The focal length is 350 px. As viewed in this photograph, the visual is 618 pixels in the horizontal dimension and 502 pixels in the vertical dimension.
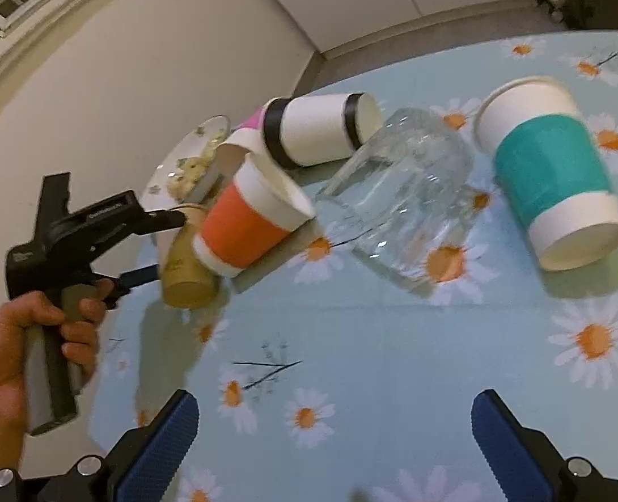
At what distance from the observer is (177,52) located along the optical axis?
898mm

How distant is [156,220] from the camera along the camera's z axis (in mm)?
291

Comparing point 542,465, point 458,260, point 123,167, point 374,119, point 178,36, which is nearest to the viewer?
point 542,465

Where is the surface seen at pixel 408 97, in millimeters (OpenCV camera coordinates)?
(96, -157, 316)

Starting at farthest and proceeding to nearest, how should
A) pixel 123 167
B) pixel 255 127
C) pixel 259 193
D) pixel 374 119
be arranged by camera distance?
1. pixel 123 167
2. pixel 255 127
3. pixel 374 119
4. pixel 259 193

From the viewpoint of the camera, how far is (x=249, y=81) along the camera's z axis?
115.2 centimetres

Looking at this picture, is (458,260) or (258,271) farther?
(258,271)

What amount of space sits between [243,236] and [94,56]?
0.830 metres

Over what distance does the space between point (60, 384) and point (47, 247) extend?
103 mm

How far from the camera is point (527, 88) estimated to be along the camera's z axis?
14.9cm

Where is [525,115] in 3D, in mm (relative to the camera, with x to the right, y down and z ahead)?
(110, -76, 147)

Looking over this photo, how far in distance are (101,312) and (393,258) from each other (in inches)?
9.38

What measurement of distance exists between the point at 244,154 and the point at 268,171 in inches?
1.53

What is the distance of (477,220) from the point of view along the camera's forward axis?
0.211 m

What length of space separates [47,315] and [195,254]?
0.148 metres

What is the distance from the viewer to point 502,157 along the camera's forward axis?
163 mm

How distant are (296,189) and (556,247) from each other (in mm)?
223

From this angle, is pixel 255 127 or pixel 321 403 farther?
pixel 255 127

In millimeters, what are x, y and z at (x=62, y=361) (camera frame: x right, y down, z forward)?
(-187, 74, 203)

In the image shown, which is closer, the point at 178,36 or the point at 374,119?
the point at 374,119

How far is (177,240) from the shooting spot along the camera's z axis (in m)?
0.320

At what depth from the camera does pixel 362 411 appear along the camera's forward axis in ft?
0.629

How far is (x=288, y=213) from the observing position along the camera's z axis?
0.270 m
